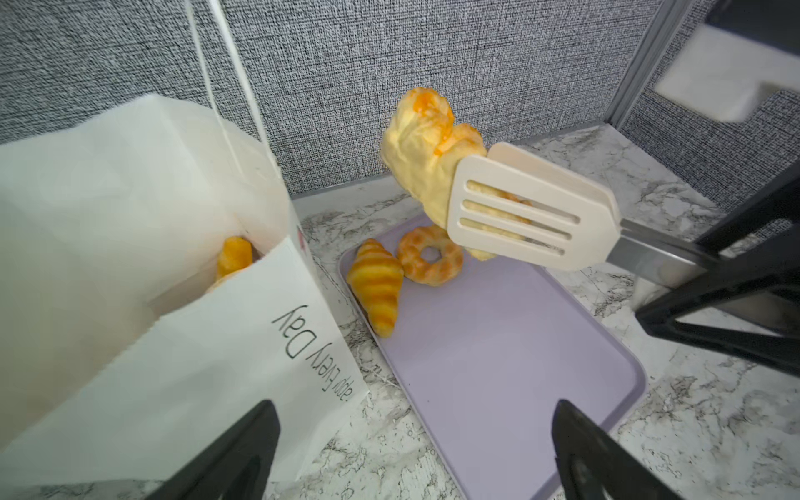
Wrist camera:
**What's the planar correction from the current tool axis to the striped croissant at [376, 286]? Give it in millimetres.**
It's 44 mm to the left and 117 mm down.

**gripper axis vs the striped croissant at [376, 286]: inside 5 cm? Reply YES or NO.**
NO

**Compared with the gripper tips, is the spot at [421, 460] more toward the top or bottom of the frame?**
The spot at [421, 460] is closer to the bottom edge than the gripper tips.

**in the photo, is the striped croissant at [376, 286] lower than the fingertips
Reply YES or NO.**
NO.

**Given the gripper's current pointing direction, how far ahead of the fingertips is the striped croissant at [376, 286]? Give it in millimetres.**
I'd say 262 mm.

